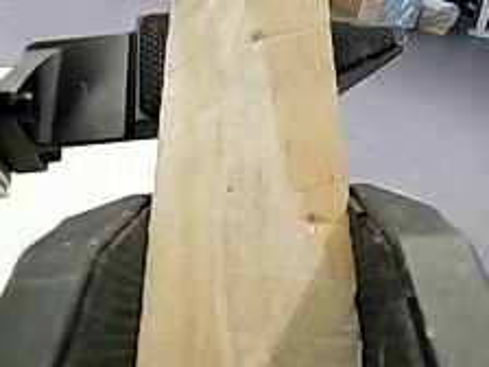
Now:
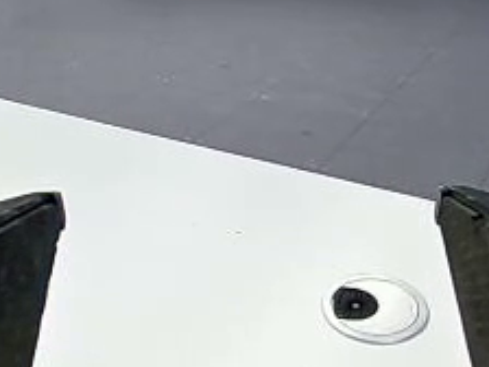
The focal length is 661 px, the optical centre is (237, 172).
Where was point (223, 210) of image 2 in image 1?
hidden
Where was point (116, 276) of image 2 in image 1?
out of view
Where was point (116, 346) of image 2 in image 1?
out of view
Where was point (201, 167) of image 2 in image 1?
hidden
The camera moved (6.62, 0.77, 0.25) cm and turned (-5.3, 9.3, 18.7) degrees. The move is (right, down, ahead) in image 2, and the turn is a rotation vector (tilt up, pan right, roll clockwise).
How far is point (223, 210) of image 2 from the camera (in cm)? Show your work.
Same point in image 1: hidden, so can't triangulate
Estimated depth ≈ 46.6 cm
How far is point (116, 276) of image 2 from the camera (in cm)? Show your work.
Same point in image 1: out of view, so can't triangulate
Estimated depth ≈ 40.2 cm
